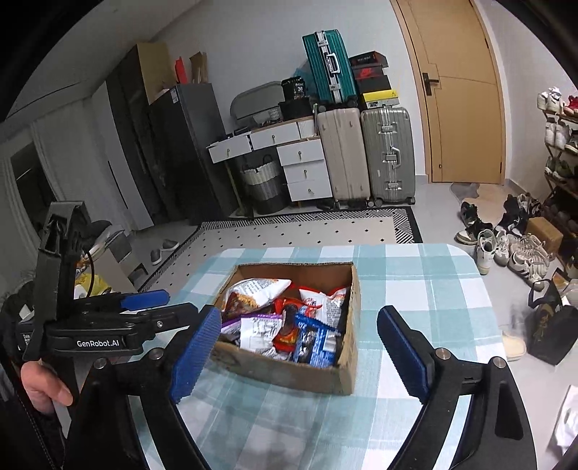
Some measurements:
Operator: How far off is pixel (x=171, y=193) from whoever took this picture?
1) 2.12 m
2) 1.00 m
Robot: 1
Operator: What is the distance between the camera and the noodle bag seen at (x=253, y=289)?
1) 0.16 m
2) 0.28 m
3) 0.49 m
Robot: 2
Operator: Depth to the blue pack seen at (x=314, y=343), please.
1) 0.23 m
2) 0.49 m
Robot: 1
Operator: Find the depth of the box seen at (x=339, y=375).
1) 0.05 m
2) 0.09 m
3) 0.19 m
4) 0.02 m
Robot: 3
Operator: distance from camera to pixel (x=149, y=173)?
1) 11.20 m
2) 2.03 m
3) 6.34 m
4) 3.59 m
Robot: 2
